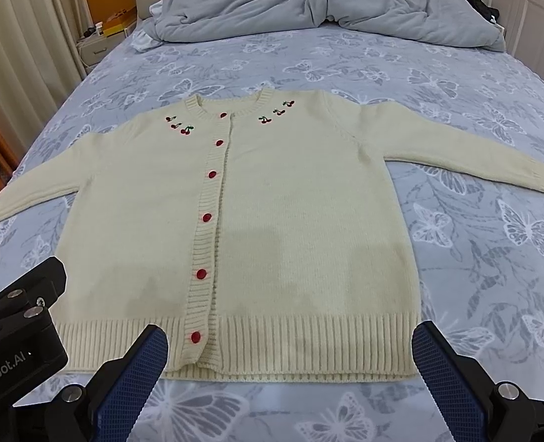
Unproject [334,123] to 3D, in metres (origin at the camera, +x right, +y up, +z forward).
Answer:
(0.110, 0.176, 0.531)

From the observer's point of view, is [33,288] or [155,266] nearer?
[33,288]

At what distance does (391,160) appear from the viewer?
1.555 ft

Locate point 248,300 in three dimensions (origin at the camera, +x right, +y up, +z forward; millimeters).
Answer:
(-26, -87, 332)

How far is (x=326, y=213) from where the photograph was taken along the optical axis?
15.73 inches

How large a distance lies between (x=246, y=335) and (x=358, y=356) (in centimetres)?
12.0

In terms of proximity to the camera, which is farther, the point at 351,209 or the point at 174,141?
the point at 174,141

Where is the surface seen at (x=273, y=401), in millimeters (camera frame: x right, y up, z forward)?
(-1, -179, 271)

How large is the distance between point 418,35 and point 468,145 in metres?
0.673

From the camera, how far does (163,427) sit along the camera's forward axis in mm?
257

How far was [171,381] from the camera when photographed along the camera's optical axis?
28.9 cm

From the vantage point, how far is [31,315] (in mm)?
70

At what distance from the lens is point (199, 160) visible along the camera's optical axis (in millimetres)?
502

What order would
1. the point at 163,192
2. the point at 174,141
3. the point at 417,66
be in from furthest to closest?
the point at 417,66
the point at 174,141
the point at 163,192

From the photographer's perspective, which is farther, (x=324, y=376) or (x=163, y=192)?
(x=163, y=192)

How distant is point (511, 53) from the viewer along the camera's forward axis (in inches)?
56.20

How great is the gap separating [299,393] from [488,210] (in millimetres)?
384

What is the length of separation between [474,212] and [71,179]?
701mm

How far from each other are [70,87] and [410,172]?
1995 mm

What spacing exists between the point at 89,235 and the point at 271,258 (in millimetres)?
290

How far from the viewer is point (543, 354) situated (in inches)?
9.59

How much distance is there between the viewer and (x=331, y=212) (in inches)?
15.76

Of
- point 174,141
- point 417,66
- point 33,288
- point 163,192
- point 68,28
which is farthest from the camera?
point 68,28
